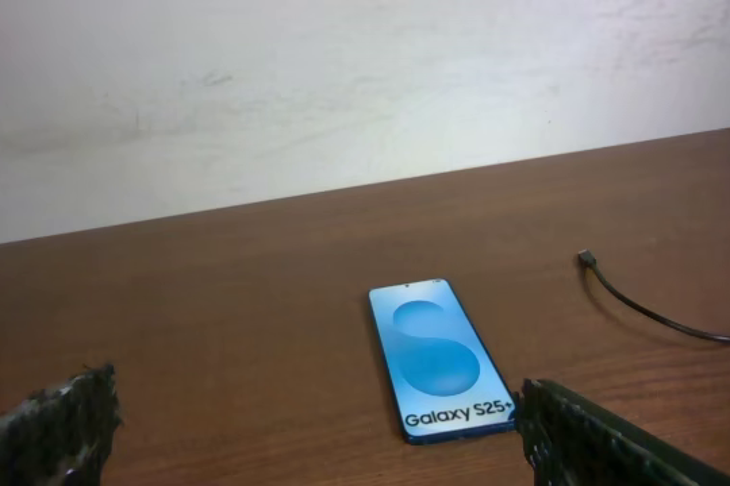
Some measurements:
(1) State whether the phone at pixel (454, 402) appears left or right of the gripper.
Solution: right
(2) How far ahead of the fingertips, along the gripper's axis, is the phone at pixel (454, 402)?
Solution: approx. 0.144 meters
